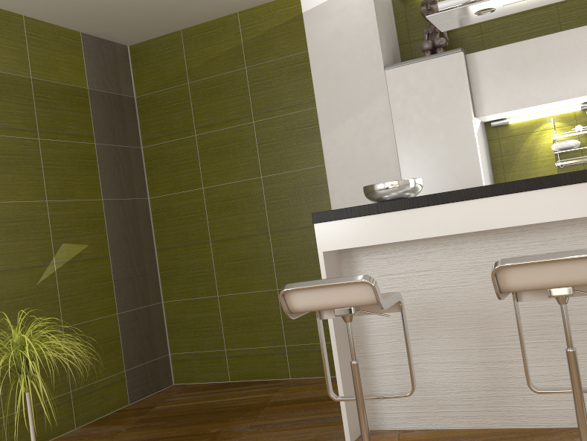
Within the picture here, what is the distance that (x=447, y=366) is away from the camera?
3203 mm

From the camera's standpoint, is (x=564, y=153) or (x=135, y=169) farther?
(x=135, y=169)

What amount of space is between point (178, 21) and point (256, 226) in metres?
1.65

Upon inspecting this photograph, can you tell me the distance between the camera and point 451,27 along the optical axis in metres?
3.36

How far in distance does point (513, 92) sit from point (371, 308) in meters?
2.09

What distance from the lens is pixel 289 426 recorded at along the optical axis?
3.69 metres

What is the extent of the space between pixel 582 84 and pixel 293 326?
255 cm

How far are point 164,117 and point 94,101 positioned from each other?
553 millimetres

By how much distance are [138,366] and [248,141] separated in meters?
1.86

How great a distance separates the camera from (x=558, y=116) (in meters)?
4.41

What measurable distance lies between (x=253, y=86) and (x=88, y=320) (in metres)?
2.03

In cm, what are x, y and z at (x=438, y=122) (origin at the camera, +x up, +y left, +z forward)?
(65, -96, 431)

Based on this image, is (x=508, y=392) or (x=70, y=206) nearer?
(x=508, y=392)

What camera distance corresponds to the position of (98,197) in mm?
4854

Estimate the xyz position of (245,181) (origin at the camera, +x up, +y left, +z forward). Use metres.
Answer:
(0.29, 0.36, 4.96)

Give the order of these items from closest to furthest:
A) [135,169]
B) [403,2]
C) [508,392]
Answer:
[508,392], [403,2], [135,169]

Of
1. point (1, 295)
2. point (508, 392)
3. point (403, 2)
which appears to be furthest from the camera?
point (403, 2)

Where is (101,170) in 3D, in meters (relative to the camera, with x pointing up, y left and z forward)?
(0.37, 1.41, 4.92)

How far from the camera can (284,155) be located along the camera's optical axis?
4.81 metres

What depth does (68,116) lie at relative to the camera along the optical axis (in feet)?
15.4

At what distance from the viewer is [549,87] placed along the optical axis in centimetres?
412

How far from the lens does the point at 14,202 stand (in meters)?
4.19
